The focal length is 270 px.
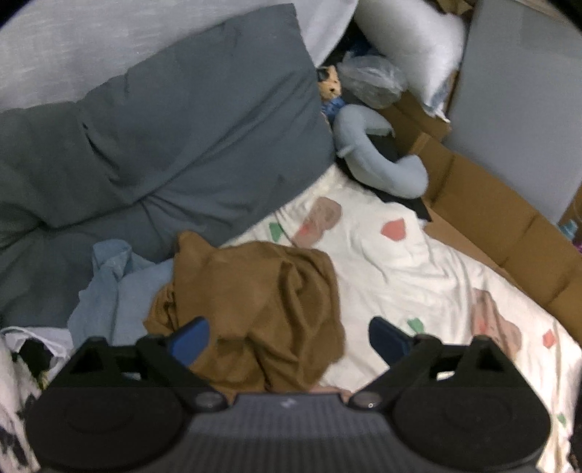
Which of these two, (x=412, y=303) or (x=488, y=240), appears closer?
(x=412, y=303)

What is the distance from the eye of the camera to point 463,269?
1.874 feet

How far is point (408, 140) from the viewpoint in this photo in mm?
675

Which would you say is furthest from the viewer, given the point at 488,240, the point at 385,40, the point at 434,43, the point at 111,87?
the point at 488,240

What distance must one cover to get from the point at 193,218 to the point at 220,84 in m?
0.242

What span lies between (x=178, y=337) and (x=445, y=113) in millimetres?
787

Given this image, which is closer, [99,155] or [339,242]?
[99,155]

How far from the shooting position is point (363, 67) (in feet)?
1.769

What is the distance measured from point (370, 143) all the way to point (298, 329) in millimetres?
459

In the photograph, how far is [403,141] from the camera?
688 millimetres

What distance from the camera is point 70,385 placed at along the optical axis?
0.054 m

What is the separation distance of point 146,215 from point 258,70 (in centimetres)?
32.2

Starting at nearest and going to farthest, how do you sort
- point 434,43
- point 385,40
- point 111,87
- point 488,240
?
point 111,87 → point 434,43 → point 385,40 → point 488,240

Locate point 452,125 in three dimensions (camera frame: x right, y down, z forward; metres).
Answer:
(0.438, -0.360, 0.581)

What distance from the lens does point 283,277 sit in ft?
1.332

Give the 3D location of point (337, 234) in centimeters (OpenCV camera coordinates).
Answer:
(10.4, -5.4, 59.5)

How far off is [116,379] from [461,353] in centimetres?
11.2

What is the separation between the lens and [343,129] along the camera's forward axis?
23.39 inches

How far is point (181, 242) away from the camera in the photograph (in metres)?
0.399

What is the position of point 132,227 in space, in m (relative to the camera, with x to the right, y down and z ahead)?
(-0.263, -0.053, 0.410)

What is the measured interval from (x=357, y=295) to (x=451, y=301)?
223 mm

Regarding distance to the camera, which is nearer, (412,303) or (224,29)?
(224,29)

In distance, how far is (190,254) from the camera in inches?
14.75
